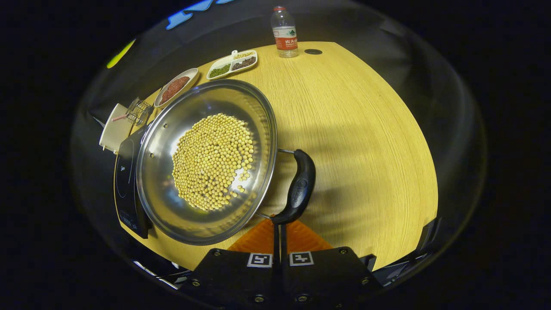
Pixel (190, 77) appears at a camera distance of 36 centimeters.
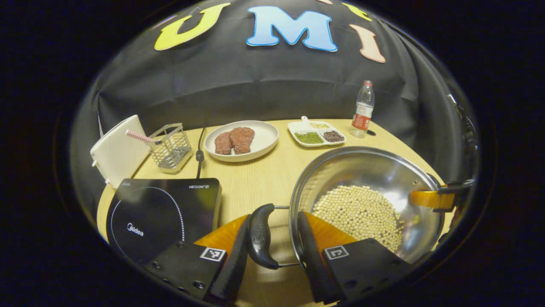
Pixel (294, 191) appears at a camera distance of 15 centimeters.
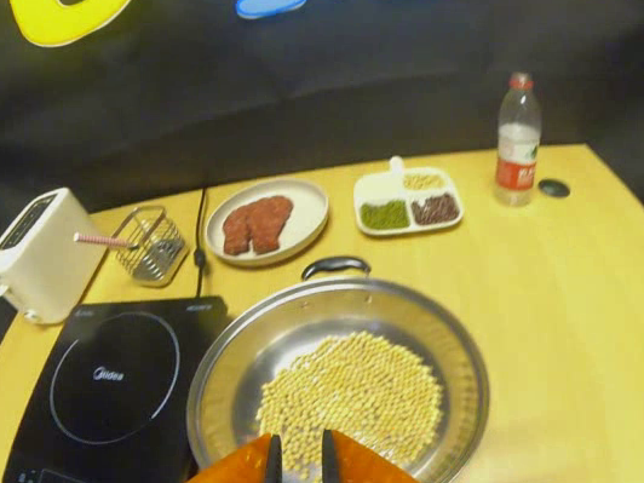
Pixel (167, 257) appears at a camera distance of 60 centimeters.
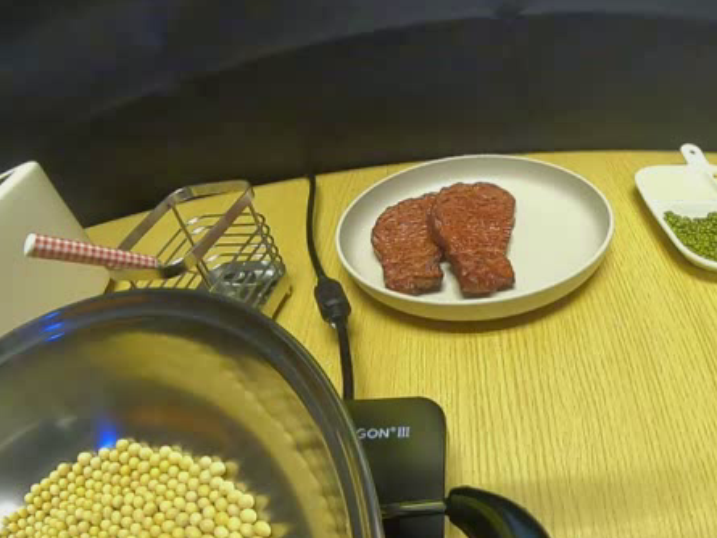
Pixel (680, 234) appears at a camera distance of 35 centimeters.
